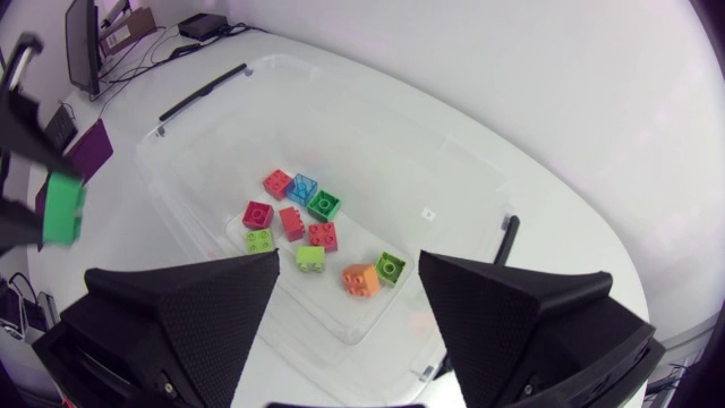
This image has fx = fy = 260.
The orange brick at <360, 281> width, in meters? 0.037
How far into the scene is the green brick at <323, 205>, counting from the camera, in meters? 0.329
Estimate the green brick at <323, 205>'s real width, not how big it looks in the image. In meters, please. 0.035
So how far away from us is the orange brick at <360, 281> in this picture, in meters? 0.265
